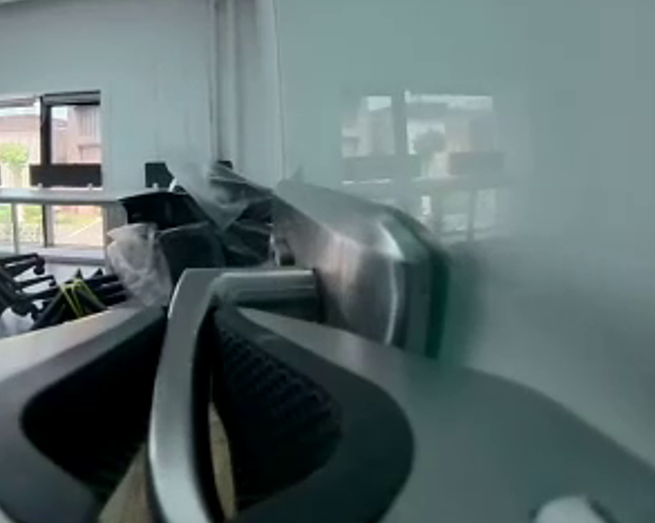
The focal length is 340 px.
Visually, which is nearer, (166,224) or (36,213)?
(166,224)

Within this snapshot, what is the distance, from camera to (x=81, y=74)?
2.28 m

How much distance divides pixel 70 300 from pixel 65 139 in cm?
230.9

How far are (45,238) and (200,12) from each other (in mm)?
2900

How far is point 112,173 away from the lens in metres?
2.65

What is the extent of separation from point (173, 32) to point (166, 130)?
990 millimetres

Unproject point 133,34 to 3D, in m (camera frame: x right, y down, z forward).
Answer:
(-1.737, -2.093, 2.303)

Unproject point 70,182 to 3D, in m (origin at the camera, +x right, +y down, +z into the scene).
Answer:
(-2.394, -0.627, 2.526)

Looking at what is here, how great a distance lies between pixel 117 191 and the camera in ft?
8.86

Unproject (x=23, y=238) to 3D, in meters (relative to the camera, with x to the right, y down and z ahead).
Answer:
(-3.135, -0.022, 2.680)

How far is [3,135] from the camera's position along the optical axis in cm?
231.8

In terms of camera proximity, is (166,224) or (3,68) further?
(3,68)

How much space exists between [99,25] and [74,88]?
2.307 feet

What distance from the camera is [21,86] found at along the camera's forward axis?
211.1 centimetres

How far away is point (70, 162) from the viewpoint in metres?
2.64

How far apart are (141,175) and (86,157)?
0.70 metres

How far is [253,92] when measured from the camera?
9.175ft

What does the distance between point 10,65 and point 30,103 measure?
0.49 metres

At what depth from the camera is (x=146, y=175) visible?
2.63 meters

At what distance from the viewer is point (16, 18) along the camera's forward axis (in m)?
1.82
